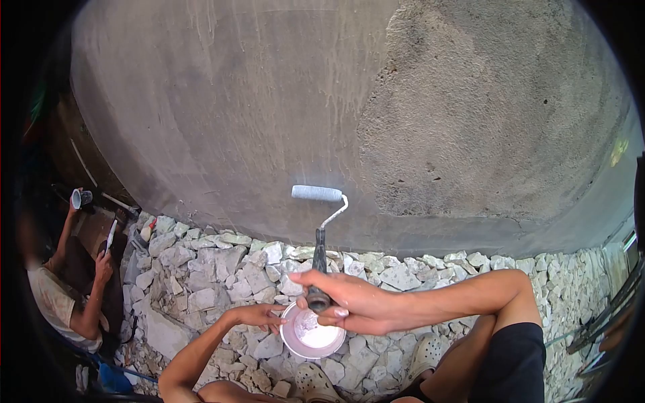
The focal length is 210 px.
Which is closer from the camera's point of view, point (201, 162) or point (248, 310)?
point (248, 310)

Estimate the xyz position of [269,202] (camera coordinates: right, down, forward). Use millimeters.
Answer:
(-184, -5, 580)

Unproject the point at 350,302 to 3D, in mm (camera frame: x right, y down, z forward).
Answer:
(19, 108, 209)

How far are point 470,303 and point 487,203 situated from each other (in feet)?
1.284

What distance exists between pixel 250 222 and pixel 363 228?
1.269 ft

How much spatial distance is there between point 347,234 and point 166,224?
828 millimetres

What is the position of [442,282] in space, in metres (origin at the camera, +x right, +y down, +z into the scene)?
(0.410, 0.293, 0.659)

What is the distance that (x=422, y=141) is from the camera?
36.1 centimetres

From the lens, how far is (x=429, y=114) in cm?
31.4

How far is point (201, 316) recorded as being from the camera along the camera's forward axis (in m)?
0.567

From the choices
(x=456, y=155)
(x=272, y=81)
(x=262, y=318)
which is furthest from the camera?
(x=262, y=318)

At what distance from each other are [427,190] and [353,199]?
187 millimetres

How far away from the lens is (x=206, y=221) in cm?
72.7

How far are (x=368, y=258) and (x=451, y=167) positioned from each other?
1.447 feet

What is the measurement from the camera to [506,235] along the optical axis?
593 mm

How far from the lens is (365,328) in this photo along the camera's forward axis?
0.213m

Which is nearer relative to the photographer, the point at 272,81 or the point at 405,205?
the point at 272,81

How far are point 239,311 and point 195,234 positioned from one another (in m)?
0.550

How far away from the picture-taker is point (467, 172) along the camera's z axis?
398 millimetres

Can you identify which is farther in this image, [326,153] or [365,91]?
[326,153]

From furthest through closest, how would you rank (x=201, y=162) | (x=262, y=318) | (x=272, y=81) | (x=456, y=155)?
1. (x=201, y=162)
2. (x=262, y=318)
3. (x=456, y=155)
4. (x=272, y=81)

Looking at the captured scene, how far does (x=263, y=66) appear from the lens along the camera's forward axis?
277 millimetres

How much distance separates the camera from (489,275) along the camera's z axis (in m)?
0.220
